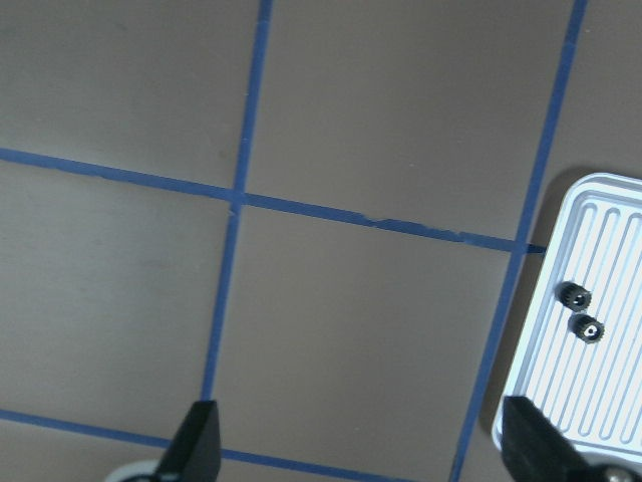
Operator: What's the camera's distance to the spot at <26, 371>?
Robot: Around 0.420 m.
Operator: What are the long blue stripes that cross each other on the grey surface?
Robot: They look like strips of blue tape laid out in a grid.
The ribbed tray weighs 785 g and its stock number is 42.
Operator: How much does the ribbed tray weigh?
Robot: 785 g
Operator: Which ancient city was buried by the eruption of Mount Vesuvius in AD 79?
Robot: Pompeii
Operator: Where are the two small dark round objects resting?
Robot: On the white ribbed tray
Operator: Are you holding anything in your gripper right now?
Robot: No, your gripper doesn't appear to be holding anything.
